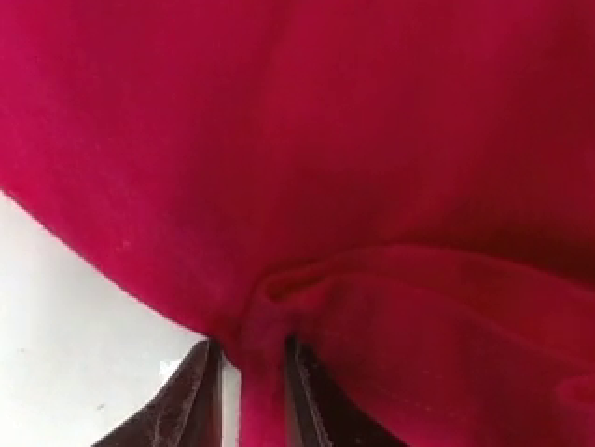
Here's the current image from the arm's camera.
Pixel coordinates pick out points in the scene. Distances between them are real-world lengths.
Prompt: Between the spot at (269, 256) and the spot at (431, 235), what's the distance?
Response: About 3.0 cm

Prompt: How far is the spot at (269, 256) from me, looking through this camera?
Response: About 13.7 cm

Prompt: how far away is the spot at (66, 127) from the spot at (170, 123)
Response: About 1.9 cm

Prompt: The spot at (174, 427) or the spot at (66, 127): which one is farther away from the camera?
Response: The spot at (66, 127)

